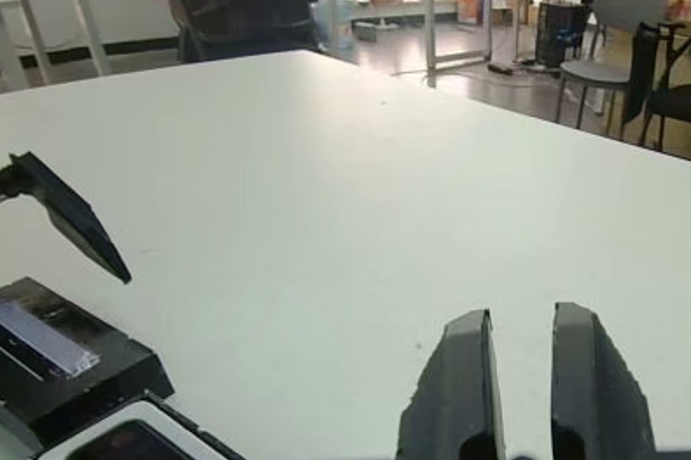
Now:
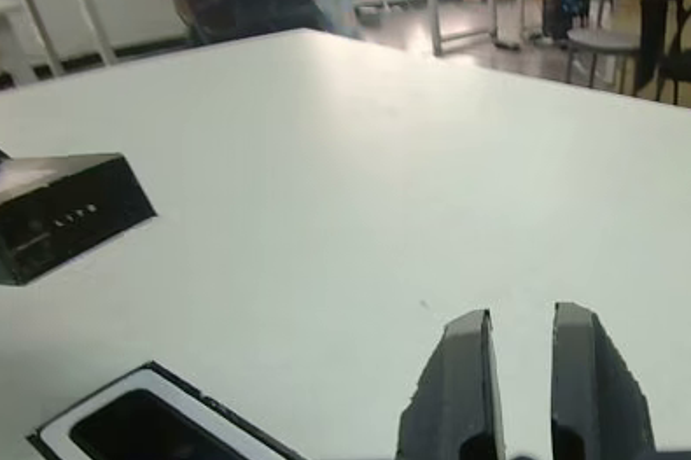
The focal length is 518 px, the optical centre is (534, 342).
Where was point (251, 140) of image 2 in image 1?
[247, 162]
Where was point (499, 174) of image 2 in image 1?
[491, 211]
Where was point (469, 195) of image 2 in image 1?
[462, 231]
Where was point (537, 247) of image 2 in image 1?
[527, 288]
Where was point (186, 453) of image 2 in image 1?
out of view
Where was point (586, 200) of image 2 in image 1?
[575, 242]
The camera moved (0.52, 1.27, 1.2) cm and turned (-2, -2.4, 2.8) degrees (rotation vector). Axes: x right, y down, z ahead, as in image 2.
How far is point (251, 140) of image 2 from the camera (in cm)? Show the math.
In image 1: (247, 162)
Lens distortion: small
Corrected for the turn = (247, 162) rotated by (2, 2.4, -2.8) degrees = (263, 159)
Disparity in y = 159 - 140 = 19 px
Pixels from centre = 159 - 342 = -183 px
Depth = (focal length * move down - pixels from centre * move ahead) / disparity = (518 * 1.27 - (-183) * 1.2) / 19 = (657.86 - (-219.6)) / 19 = 877.46 / 19 = 46.2 cm
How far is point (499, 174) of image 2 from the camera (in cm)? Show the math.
In image 1: (491, 211)
Lens distortion: small
Corrected for the turn = (491, 211) rotated by (2, 2.4, -2.8) degrees = (506, 194)
Disparity in y = 194 - 174 = 20 px
Pixels from centre = 194 - 342 = -148 px
Depth = (focal length * move down - pixels from centre * move ahead) / disparity = (518 * 1.27 - (-148) * 1.2) / 20 = (657.86 - (-177.6)) / 20 = 835.46 / 20 = 41.8 cm
